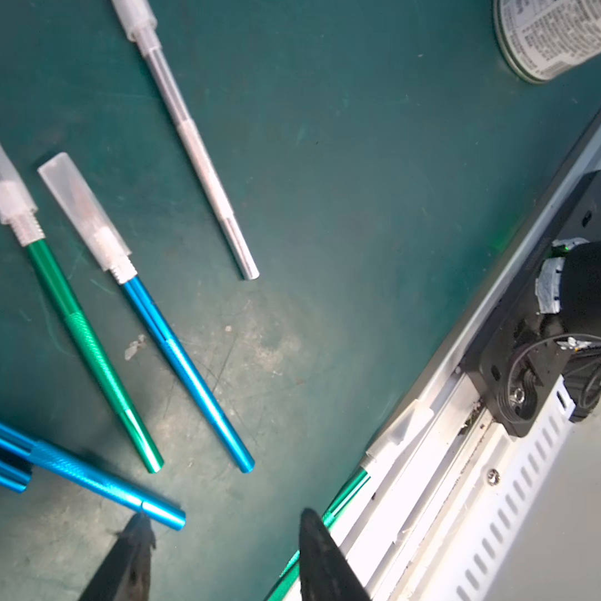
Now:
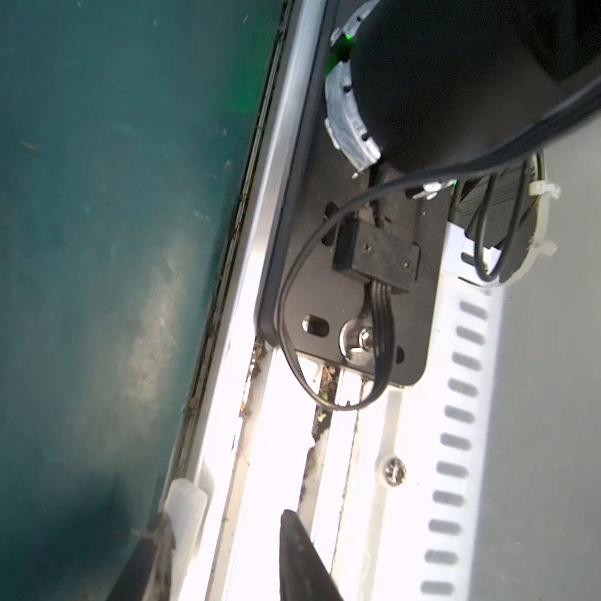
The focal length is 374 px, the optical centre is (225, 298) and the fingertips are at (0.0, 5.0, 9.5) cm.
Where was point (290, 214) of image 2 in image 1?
[502, 310]
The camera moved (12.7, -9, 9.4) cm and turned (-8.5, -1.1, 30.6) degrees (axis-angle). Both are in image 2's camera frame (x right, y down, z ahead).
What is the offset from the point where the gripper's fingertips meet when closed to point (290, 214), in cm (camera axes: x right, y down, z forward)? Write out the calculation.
In image 1: (502, 310)
Lens distortion: small
With the camera's turn undone = (502, 310) rotated by (8.5, 1.1, -30.6) degrees = (474, 104)
Disparity in x = 474 − 290 = 184 px
Pixels from centre = 474 − 225 = 249 px
Depth = (focal length × move right − pixels from centre × move ahead) ÷ disparity = (374 × 12.7 − 249 × 9.4) ÷ 184 = (4749.8 − 2340.6) ÷ 184 = 2409.2 ÷ 184 = 13.1 cm
Right of the camera = (x − centre x) × depth ÷ focal length = (290 − 225) × 13.1 ÷ 374 = 2.3 cm
Down from the camera = (y − centre y) × depth ÷ focal length = (214 − 298) × 13.1 ÷ 374 = -2.9 cm
Offset = (right, down, depth) − fingertips = (2.3, -2.9, 13.1) − (0.0, 5.0, 9.5) = (2.3, -7.9, 3.6) cm
Is that point where the fingertips would close? no
